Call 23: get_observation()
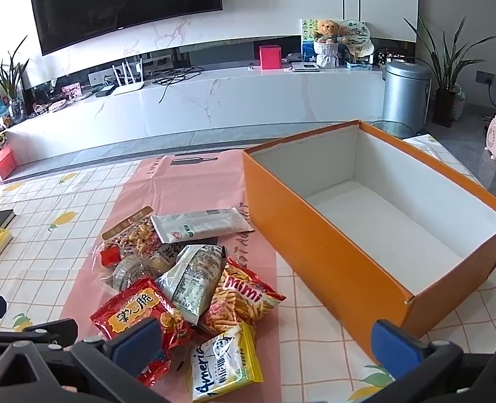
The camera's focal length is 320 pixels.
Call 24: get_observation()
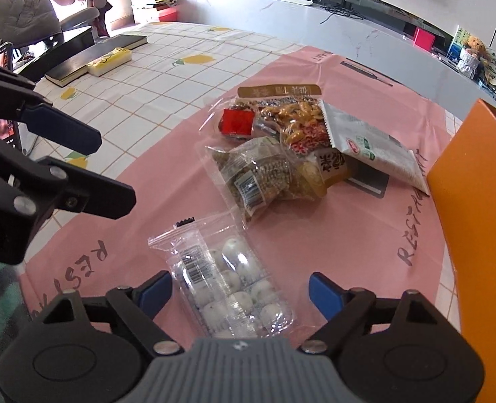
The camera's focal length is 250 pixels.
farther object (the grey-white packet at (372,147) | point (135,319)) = grey-white packet at (372,147)
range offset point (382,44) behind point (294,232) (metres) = 0.95
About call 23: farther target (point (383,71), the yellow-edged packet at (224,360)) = point (383,71)
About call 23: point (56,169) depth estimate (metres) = 1.79
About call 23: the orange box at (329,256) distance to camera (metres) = 0.31
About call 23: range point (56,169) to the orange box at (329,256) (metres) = 1.98
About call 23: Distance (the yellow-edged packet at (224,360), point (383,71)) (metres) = 1.77
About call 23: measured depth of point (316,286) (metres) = 0.36
